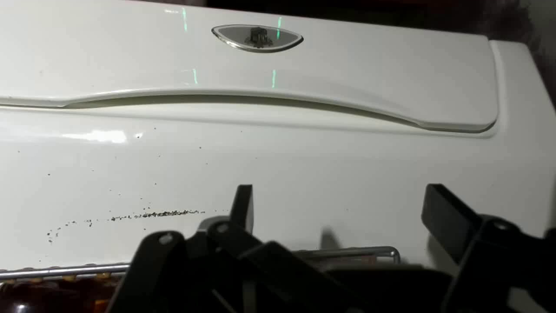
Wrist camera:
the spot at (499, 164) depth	12.6 in.
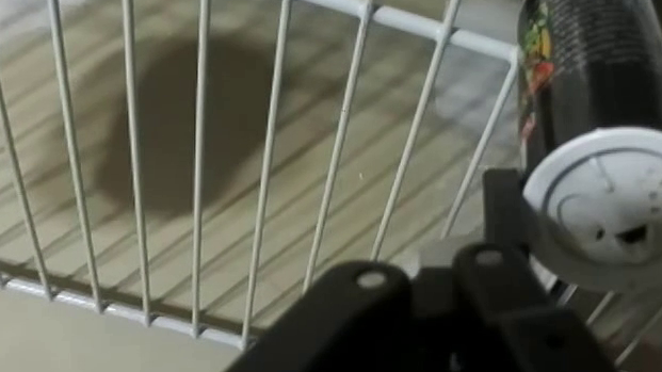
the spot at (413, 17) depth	9.5 in.
